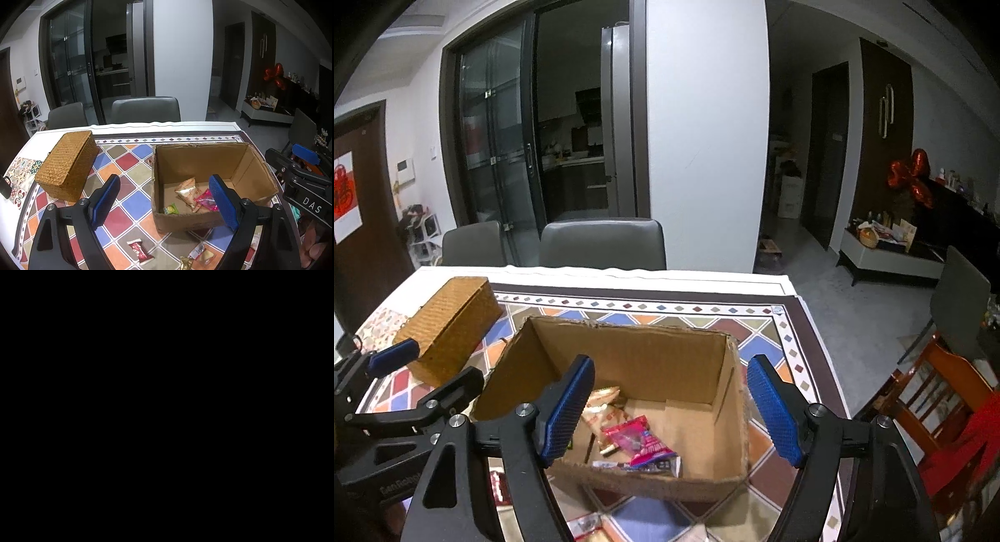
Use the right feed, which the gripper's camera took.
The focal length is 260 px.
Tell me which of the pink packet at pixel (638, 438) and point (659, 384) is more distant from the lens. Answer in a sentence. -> Of the pink packet at pixel (638, 438) and point (659, 384), the more remote from the camera is point (659, 384).
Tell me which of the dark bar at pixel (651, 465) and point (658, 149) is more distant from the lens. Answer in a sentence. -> Of the dark bar at pixel (651, 465) and point (658, 149), the more remote from the camera is point (658, 149).
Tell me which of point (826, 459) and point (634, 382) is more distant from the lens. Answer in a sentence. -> Of point (826, 459) and point (634, 382), the more remote from the camera is point (634, 382).
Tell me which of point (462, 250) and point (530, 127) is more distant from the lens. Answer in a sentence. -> Of point (462, 250) and point (530, 127), the more remote from the camera is point (530, 127).
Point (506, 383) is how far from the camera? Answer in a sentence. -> The distance from the camera to point (506, 383) is 213mm.
